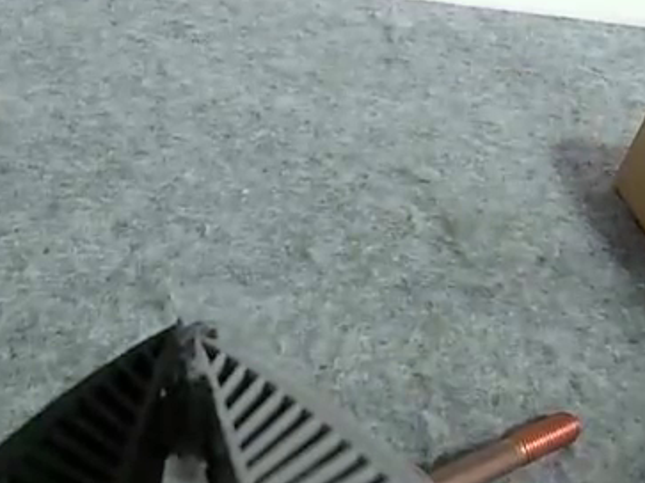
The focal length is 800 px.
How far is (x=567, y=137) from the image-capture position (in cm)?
38.5

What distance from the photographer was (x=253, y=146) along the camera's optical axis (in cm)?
32.8

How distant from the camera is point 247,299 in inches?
10.48

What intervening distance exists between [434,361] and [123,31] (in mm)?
217

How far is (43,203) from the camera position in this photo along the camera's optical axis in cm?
27.6

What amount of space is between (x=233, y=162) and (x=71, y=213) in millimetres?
71

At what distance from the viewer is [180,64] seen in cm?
36.0

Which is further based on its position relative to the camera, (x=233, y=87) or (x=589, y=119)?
(x=589, y=119)

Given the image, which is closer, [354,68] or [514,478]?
[514,478]

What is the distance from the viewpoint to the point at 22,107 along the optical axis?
312mm

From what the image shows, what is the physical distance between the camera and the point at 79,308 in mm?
246

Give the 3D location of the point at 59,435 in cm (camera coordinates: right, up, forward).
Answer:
(-3.4, -2.5, 10.1)

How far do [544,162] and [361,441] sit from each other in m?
0.28

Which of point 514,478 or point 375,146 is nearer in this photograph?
point 514,478

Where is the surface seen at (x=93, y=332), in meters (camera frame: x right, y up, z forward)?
(-0.070, -0.028, 0.241)

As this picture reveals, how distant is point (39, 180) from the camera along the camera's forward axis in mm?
284

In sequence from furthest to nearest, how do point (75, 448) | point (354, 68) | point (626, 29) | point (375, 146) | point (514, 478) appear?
point (626, 29) > point (354, 68) > point (375, 146) > point (514, 478) > point (75, 448)

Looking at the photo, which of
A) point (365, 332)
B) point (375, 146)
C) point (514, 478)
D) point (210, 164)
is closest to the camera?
point (514, 478)

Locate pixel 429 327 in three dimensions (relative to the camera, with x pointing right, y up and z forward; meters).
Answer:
(0.036, -0.029, 0.276)

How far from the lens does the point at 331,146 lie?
33.8 cm

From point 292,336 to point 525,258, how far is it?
0.10m

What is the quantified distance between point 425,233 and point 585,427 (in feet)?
0.29

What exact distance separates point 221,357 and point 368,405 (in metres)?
0.13
